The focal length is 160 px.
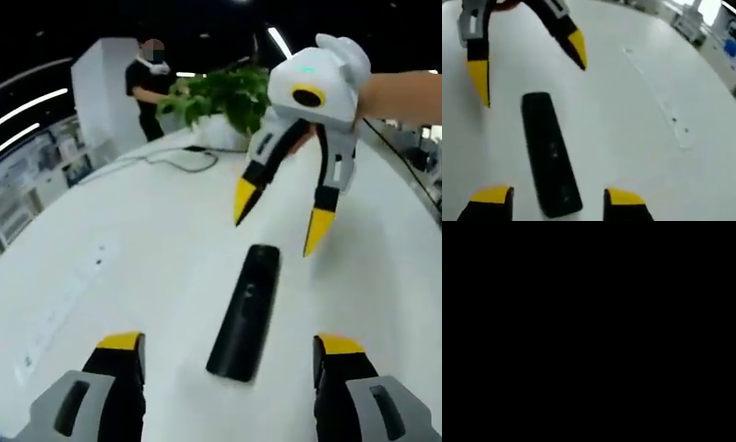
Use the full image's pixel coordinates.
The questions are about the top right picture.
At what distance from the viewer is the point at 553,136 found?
0.178 meters

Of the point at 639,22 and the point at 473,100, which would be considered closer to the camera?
the point at 473,100

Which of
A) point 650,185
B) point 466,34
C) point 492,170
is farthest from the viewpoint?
point 650,185

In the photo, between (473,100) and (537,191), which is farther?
(473,100)

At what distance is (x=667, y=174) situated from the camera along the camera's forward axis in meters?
0.208

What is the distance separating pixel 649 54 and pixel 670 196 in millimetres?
357

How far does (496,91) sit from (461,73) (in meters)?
0.080

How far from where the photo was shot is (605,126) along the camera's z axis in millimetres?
224

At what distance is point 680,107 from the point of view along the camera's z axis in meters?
0.315

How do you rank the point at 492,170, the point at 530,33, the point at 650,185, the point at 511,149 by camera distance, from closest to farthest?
the point at 492,170
the point at 511,149
the point at 650,185
the point at 530,33

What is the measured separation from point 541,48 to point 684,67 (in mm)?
442

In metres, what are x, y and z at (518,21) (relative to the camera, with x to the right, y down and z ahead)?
(-0.169, -0.228, 0.345)

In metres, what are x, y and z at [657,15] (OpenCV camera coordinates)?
(1.407, -1.789, 2.634)

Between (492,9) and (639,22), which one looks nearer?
(492,9)

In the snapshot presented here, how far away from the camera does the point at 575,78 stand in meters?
0.265

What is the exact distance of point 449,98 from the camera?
16.9 centimetres

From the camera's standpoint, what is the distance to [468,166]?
13.4 cm

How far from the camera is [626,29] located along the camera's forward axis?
49.3 cm

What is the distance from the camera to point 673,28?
240.5 centimetres

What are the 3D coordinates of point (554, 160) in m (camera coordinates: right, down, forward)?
(-0.034, 0.052, 0.162)

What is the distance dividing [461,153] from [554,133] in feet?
0.363

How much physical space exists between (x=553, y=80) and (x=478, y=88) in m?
0.131

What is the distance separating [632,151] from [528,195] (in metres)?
0.140
